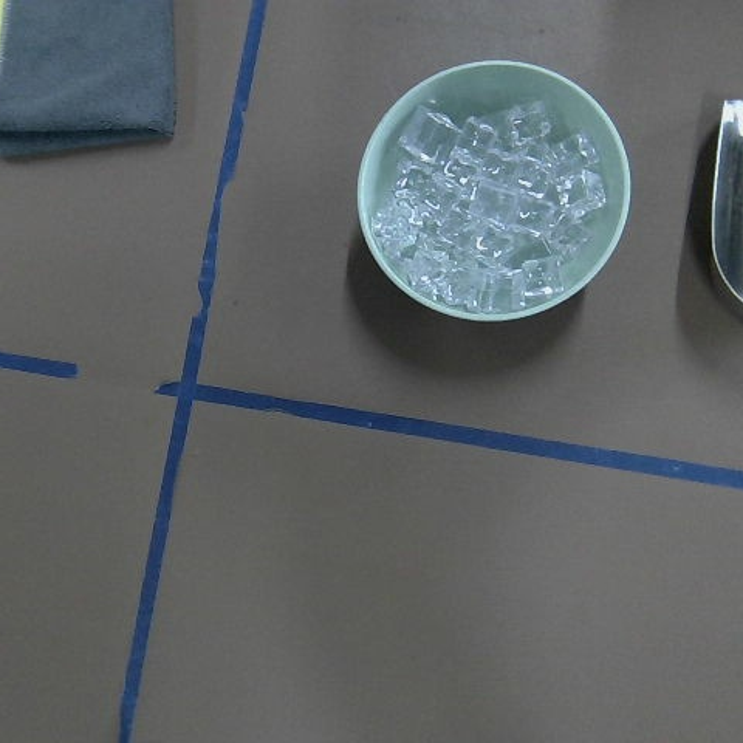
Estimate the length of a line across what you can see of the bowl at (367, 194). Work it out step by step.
Physical span ≈ 13.5 cm
Edge pixels: (358, 191), (629, 191)
Span in pixels = 629 - 358 = 271 px
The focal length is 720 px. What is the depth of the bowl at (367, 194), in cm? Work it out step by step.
Distance = focal length * physical span / span in pixels = 720 * 13.5 / 271 = 35.9 cm
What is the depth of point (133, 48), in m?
0.443
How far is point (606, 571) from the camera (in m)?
0.392
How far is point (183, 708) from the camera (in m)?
0.417
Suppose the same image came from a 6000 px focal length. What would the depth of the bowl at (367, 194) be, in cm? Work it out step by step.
Distance = focal length * physical span / span in pixels = 6000 * 13.5 / 271 = 298.9 cm
